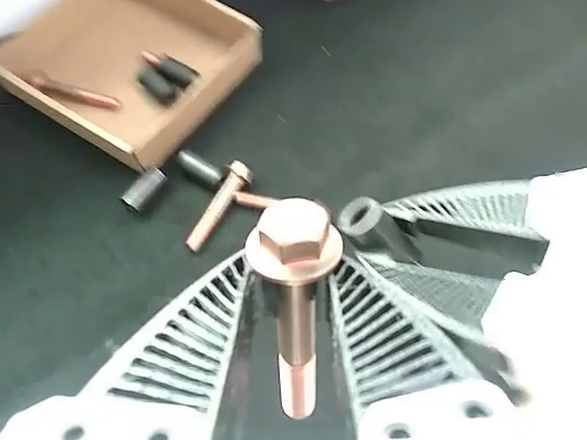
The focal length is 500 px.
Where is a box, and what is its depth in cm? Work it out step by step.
Position in the image: (196, 91)
Endpoints: (50, 5), (215, 108)
Apparent size = sqrt((215 - 50)^2 + (108 - 5)^2) = 195 px
Real size ≈ 16.3 cm
Distance = focal length * real size / apparent size = 500 * 16.3 / 195 = 41.8 cm
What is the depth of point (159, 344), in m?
0.09
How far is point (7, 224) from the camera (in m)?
0.36
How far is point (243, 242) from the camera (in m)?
0.38
